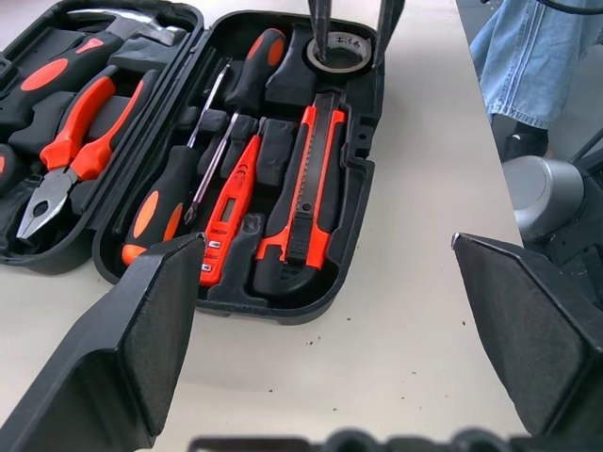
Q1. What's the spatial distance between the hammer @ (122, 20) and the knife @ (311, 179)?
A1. ~23.2 cm

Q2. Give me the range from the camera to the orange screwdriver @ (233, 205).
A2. ~22.2 cm

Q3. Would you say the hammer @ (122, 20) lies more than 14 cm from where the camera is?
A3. yep

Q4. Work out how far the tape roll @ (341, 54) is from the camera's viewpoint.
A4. ~29.2 cm

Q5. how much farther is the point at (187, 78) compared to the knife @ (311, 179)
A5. ~4.1 cm

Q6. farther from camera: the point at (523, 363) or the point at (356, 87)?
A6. the point at (356, 87)

